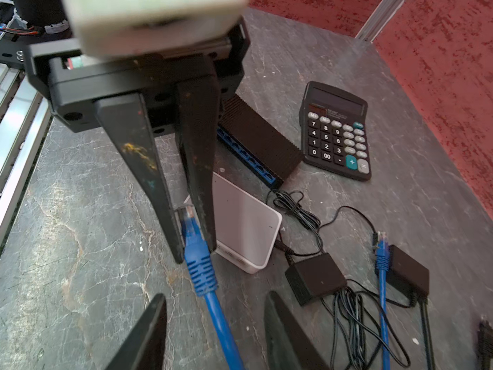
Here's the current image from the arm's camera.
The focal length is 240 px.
As seen in the picture, which way should the gripper move horizontally to make room between itself and the black switch? Format: JSON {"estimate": "left"}
In the camera image, which side of the hand is the calculator on: right or left? Format: JSON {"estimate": "right"}
The white box located at (243, 224) is the destination. Which way should the calculator be pushed: left or right? Format: JSON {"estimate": "left"}
Along the horizontal axis of the image, is the blue plug left or right of the calculator? Format: JSON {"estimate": "left"}
Is the black switch closer to the camera or farther from it than the blue plug? Format: JSON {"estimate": "farther"}
